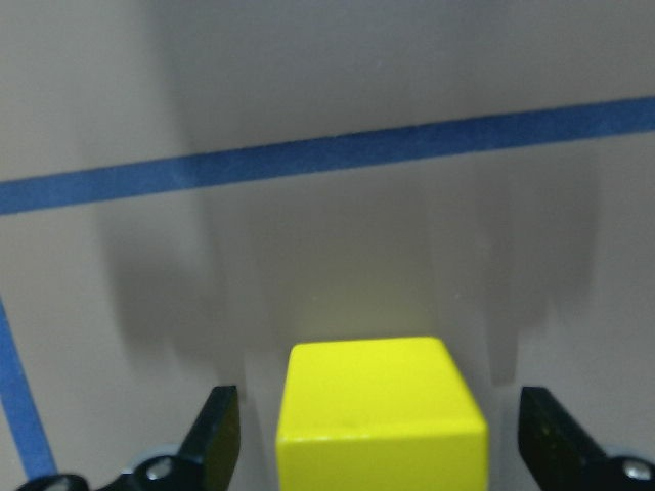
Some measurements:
Find the yellow block. Give the pixel, then the depth in centimeters. column 381, row 419, 12.2 cm
Depth of pixel column 256, row 40 from the viewer? 14.4 cm
